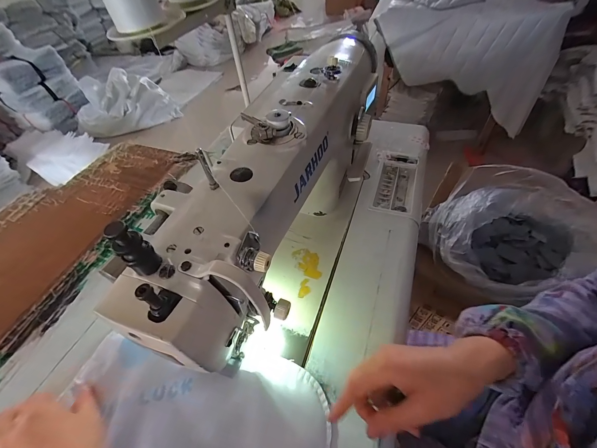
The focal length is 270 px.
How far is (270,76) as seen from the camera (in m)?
2.610

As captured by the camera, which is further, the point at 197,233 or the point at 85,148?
the point at 85,148

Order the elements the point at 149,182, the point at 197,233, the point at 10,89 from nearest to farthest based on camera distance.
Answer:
the point at 197,233 < the point at 149,182 < the point at 10,89

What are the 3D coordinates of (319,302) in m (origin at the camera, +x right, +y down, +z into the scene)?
(0.030, 0.116, 0.394)

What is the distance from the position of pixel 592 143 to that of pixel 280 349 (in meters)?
1.604

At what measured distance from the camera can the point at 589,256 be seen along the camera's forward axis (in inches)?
26.38

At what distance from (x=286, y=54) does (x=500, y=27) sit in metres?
1.705

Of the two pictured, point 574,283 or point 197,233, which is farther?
point 574,283

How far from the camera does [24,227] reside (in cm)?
52.9

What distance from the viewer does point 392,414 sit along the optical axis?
257mm

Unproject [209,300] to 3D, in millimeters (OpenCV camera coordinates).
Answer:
(-62, 54, 187)

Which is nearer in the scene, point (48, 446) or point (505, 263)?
point (48, 446)

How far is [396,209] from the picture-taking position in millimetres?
512

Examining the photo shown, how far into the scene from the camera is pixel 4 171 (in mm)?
1653

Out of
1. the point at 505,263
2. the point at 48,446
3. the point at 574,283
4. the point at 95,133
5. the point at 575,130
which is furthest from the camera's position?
the point at 95,133

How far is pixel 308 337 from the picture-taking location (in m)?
0.366

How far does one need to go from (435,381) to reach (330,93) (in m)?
0.348

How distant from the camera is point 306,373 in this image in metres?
0.331

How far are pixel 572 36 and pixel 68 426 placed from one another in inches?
100.40

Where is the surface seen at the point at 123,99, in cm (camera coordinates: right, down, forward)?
(-142.0, -101.2, 217.5)

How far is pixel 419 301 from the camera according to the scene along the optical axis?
31.53 inches

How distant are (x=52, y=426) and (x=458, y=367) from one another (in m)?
0.395

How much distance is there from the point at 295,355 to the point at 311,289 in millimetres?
96
